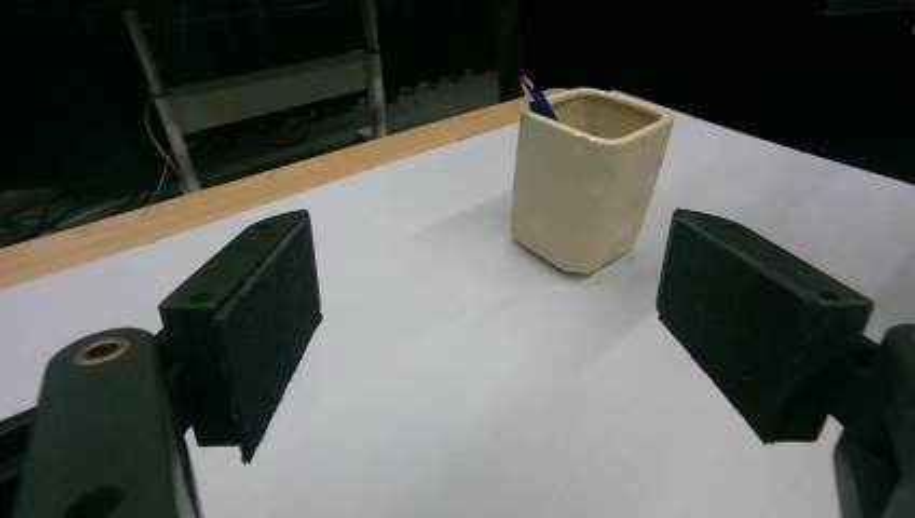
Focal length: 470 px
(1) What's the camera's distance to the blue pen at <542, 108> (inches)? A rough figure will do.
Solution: 13
